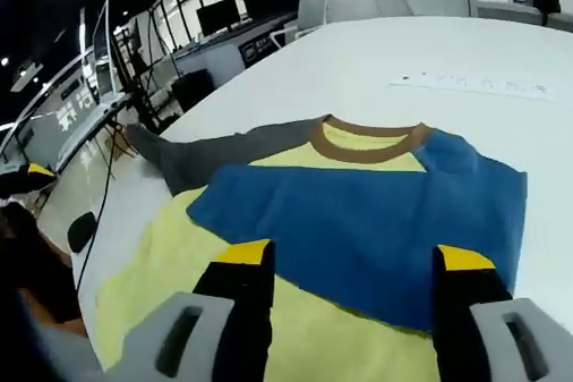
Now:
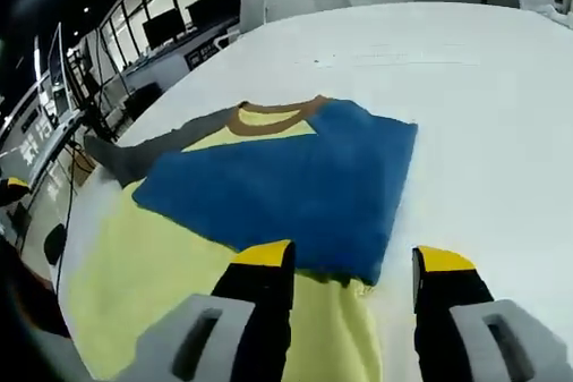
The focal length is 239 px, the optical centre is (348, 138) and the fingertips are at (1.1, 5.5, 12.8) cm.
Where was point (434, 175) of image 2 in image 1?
[544, 232]
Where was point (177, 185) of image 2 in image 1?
[246, 207]
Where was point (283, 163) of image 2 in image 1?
[392, 206]
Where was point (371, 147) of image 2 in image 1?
[491, 199]
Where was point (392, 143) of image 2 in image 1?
[509, 195]
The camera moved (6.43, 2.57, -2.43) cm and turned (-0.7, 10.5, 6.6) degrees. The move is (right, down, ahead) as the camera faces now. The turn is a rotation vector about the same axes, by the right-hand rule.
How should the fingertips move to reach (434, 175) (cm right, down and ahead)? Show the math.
In image 1: (544, 232)
Lens distortion: too large to triangulate
Depth: about 17.5 cm
Right of the camera: about 6.6 cm
Down from the camera: about 2.9 cm
Offset = (right, down, depth) - fingertips = (6.6, 2.9, 17.5) - (1.1, 5.5, 12.8) = (5.5, -2.6, 4.7) cm
If I closed now, would that point be between the fingertips? no
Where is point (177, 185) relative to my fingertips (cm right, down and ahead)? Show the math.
In image 1: (246, 207)
Lens distortion: significant, but it mostly cancels in the depth
Corrected for the turn = (246, 207) rotated by (0.7, -10.5, -6.6) degrees = (200, 226)
Shift in y = 226 - 185 = 41 px
Pixels from centre = 226 - 138 = 88 px
Depth = (focal length * move down - pixels from centre * move ahead) / shift = (239 * 2.57 - 88 * (-2.43)) / 41 = (614.23 - (-213.84)) / 41 = 828.07 / 41 = 20.2 cm
Right of the camera: about -18.1 cm
Down from the camera: about 5.0 cm
Offset = (right, down, depth) - fingertips = (-18.1, 5.0, 20.2) - (1.1, 5.5, 12.8) = (-19.2, -0.5, 7.4) cm
If I closed now, would that point be between the fingertips? no
